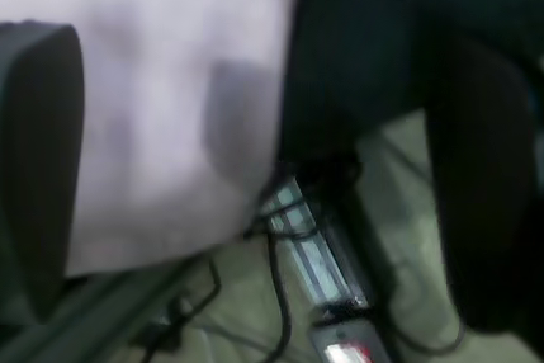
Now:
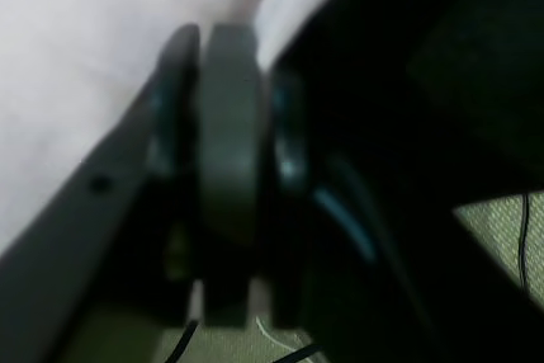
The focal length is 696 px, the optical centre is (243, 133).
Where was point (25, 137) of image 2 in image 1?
out of view
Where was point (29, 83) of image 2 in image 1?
out of view
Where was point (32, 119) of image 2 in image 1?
out of view
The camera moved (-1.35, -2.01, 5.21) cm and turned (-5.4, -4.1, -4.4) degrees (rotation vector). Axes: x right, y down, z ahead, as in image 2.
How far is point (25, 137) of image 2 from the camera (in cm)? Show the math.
Match in image 1: out of view, so can't triangulate
Depth by eye: about 14.3 cm
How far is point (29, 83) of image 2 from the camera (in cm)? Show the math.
Match in image 1: out of view, so can't triangulate
Depth by eye: about 13.9 cm
